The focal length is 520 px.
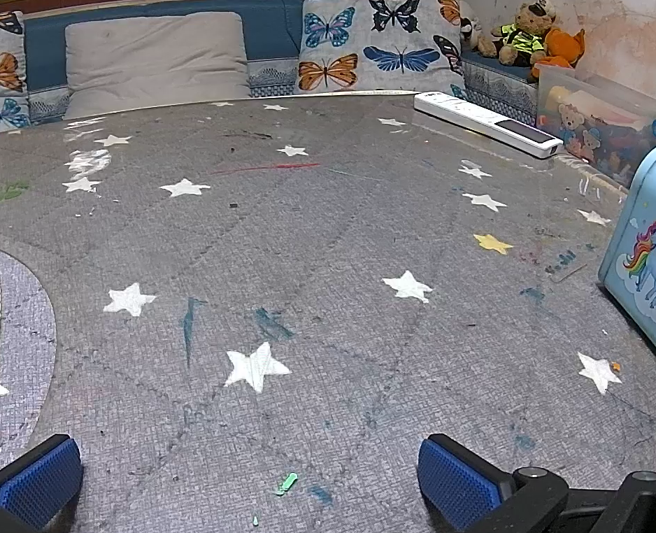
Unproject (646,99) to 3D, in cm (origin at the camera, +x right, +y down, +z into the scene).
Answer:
(100.5, -54.4, 136.4)

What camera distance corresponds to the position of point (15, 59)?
1.32 m

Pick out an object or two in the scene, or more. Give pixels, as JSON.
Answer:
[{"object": "white remote", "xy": [489, 126]}]

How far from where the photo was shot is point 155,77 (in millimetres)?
1502

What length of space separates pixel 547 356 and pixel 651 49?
1.66 metres

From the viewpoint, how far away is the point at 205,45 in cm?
156.3

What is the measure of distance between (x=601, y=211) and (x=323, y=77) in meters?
1.49

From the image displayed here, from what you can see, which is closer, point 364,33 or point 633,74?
point 633,74

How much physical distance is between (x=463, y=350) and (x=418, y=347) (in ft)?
0.06

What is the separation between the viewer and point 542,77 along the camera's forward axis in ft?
4.73

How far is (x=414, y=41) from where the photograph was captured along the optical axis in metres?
1.76

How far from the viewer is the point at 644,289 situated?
9.14 inches

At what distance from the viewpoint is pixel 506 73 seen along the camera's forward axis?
5.424 ft

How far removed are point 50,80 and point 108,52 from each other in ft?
0.69

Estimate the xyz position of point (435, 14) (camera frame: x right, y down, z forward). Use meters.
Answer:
(0.420, -0.944, 1.772)

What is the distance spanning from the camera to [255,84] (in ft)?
5.65
